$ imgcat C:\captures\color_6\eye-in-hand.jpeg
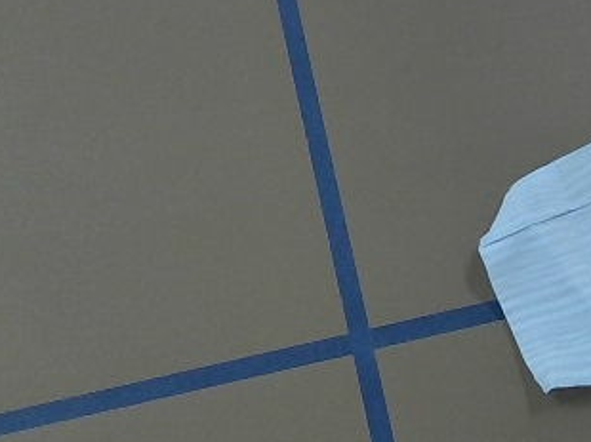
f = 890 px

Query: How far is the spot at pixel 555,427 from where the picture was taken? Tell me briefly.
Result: Maybe 385 millimeters.
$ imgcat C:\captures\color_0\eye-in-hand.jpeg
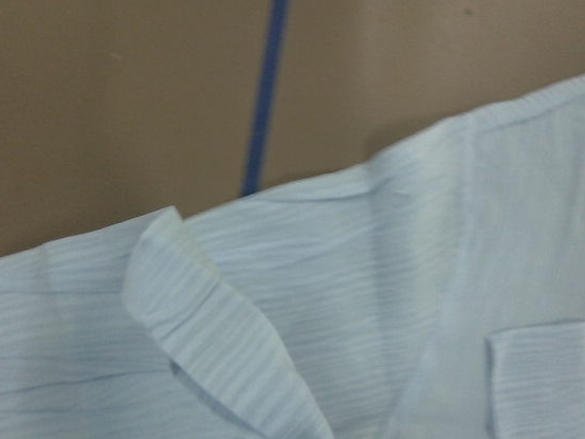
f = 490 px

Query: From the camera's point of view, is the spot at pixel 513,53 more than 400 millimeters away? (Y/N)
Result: N.
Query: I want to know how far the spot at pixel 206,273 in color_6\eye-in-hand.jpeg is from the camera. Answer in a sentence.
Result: It's roughly 427 millimeters from the lens.
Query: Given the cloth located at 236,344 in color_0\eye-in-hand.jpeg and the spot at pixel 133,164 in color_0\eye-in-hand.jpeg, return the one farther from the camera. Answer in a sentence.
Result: The spot at pixel 133,164 in color_0\eye-in-hand.jpeg is deeper.
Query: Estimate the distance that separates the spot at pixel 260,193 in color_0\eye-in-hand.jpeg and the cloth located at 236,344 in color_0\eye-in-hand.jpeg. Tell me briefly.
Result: Close to 93 millimeters.
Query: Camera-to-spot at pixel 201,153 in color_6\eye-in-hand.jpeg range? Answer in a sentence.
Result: The spot at pixel 201,153 in color_6\eye-in-hand.jpeg sits about 444 millimeters away.
